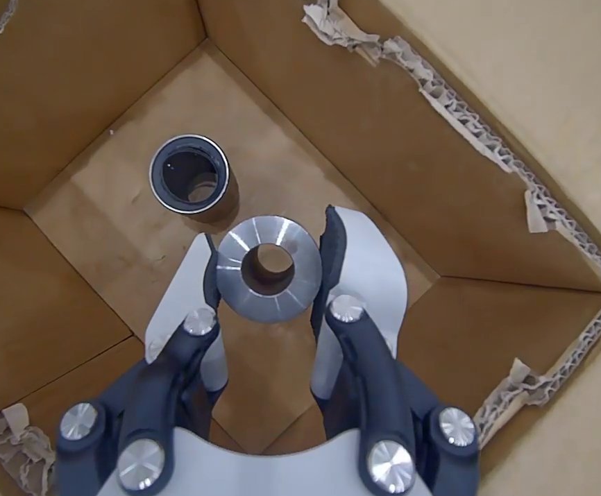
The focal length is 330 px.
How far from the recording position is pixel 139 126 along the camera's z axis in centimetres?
26.3

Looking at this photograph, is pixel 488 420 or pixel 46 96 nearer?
pixel 488 420

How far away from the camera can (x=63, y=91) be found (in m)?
0.199

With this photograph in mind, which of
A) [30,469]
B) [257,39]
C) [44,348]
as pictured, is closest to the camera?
[30,469]

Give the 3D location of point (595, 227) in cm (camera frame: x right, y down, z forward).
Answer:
(11.6, -0.8, 12.8)

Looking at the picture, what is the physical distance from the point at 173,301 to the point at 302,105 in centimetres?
18.6

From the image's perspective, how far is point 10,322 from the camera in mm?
163

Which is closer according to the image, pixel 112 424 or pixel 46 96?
pixel 112 424

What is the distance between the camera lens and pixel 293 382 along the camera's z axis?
0.270m

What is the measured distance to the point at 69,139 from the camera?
236 millimetres

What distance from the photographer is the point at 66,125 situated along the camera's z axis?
0.223 metres

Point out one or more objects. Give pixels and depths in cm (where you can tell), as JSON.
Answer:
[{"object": "silver metal cylinder", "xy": [266, 268]}, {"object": "box floor", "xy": [191, 173], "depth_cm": 23.6}]

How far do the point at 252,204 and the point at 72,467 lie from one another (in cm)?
22.5

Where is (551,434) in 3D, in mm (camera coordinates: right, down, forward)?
(97, 73, 127)

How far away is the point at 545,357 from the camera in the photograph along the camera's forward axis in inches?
5.50

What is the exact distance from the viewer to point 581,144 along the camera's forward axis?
0.410 ft

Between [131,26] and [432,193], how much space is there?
22.0cm

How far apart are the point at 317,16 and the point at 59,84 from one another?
0.170 m
